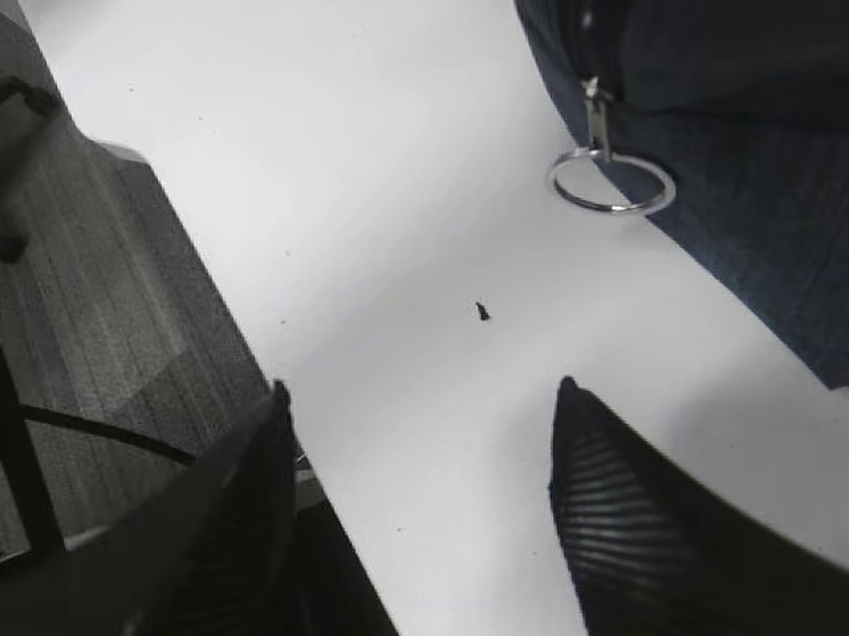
gripper-frame in-plane end effector move to the bag @ (723, 93):
48 mm right; 59 mm up
the bag @ (723, 93) along-axis offset from fingertips:
5 mm
